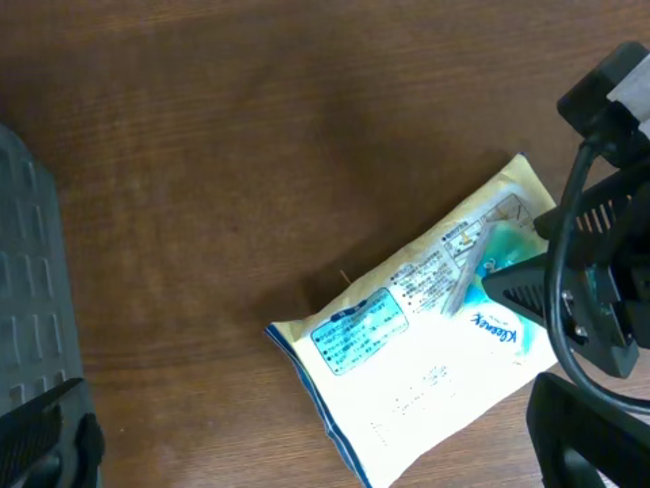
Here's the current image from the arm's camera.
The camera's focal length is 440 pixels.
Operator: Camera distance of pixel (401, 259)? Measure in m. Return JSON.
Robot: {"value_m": 0.300}
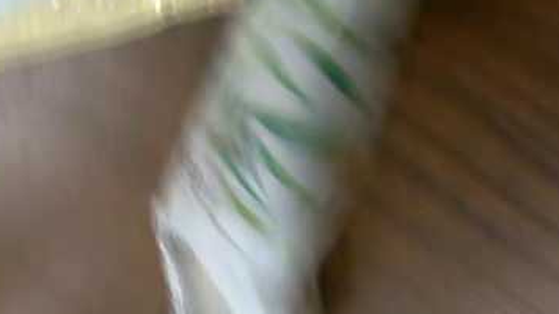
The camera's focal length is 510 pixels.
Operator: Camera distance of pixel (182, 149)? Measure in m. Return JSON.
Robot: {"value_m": 0.165}
